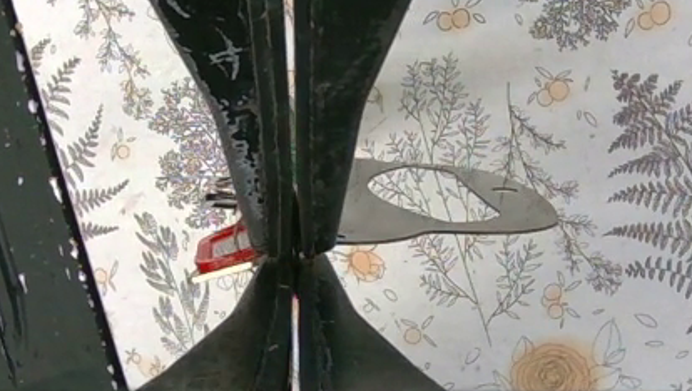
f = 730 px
Point [79, 350] has a depth from the camera of 41.3 cm.
The estimated depth of point [343, 137] from the camera is 10.8 cm.
The estimated depth of point [201, 236] from the camera is 39.8 cm.
Point [84, 361] sits 41.4 cm from the camera.
The z-distance from the camera to point [256, 353] is 9.0 cm.
The distance from the camera to point [622, 319] is 38.8 cm.
